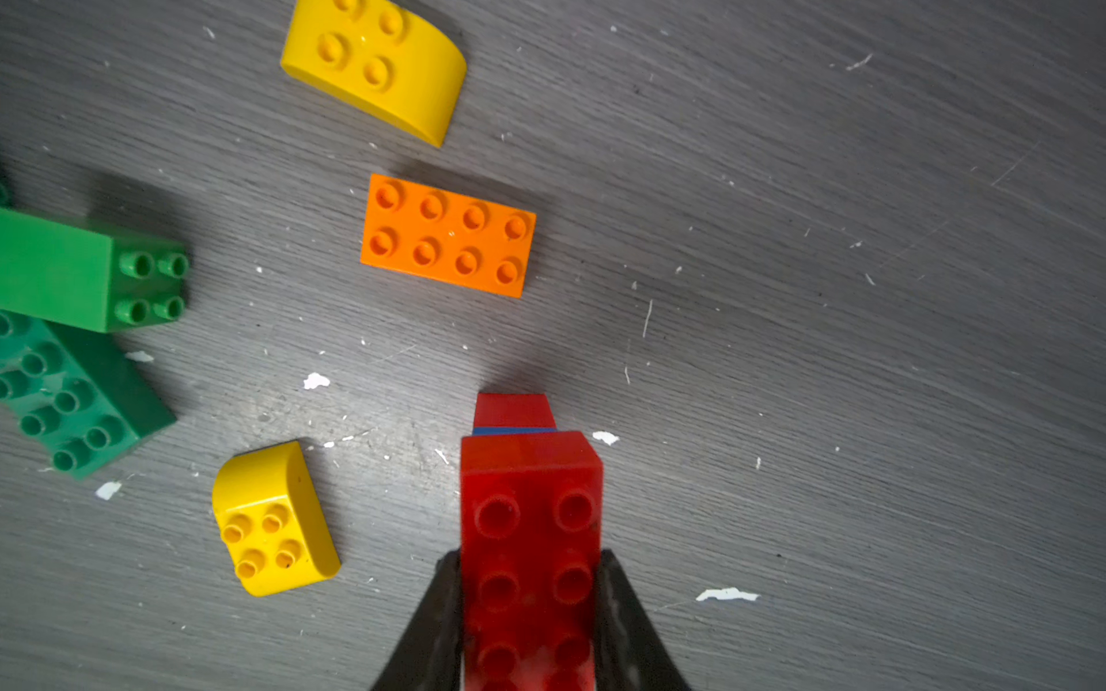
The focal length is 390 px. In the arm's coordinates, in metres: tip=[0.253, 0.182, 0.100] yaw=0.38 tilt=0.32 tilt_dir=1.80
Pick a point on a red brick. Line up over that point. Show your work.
Red brick: at (529, 477)
Going straight down, the gripper lands at: (535, 569)
Offset right in the image ≈ -0.002 m
Offset up in the image ≈ 0.028 m
Image right, in the arm's axes = (cos(yaw), sin(yaw)) = (cos(0.38), sin(0.38)) = (0.929, 0.371)
Image up, in the arm's axes = (-sin(yaw), cos(yaw)) = (-0.371, 0.929)
Move = offset right × image right + offset up × image up = -0.002 × (0.929, 0.371) + 0.028 × (-0.371, 0.929) = (-0.012, 0.025) m
Target = tip + move = (0.253, 0.182) + (-0.012, 0.025) = (0.241, 0.207) m
Length of the move = √((-0.012)² + 0.025²) = 0.028 m
Already lined up (within 0.02 m)? 0.028 ≥ 0.02, so no
